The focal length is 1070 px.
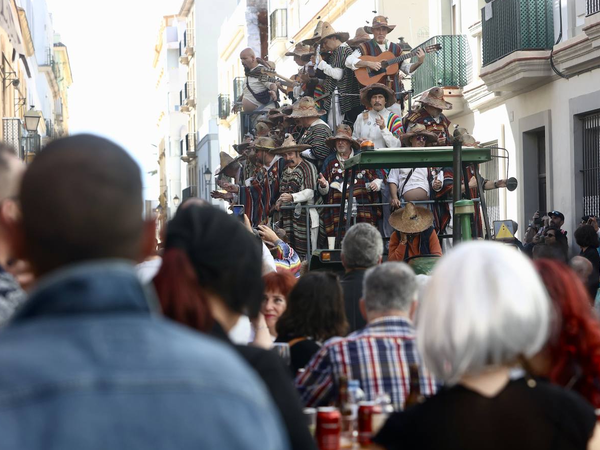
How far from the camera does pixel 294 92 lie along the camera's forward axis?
53.3ft

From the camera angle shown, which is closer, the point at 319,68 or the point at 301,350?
the point at 301,350

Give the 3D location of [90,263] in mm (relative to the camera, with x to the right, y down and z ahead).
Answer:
(-335, 62, 1721)

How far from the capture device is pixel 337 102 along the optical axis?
14.9 metres

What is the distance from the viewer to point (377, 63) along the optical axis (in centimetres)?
1455

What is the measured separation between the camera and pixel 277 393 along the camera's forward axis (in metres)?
2.97

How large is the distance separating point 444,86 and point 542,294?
21045 mm

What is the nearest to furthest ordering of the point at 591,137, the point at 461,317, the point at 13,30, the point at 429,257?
the point at 461,317, the point at 429,257, the point at 591,137, the point at 13,30

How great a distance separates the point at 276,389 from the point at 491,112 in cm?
1984

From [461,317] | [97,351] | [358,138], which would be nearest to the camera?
[97,351]

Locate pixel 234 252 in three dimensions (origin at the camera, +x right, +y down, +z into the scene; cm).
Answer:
(-19, 8, 312)

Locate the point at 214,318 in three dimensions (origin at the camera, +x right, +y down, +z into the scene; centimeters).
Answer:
(-24, 27, 306)

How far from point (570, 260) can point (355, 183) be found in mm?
4613

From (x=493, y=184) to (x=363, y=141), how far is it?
180cm

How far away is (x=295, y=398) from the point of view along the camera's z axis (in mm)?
2988

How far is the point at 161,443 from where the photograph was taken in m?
1.57

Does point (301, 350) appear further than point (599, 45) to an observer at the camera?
No

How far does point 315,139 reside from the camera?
46.1 feet

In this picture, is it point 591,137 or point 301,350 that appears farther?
point 591,137

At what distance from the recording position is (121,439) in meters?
1.56

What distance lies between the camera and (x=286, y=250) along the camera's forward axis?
10906 mm

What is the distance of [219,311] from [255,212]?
39.6 feet

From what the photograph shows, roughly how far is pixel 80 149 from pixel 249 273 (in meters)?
1.32
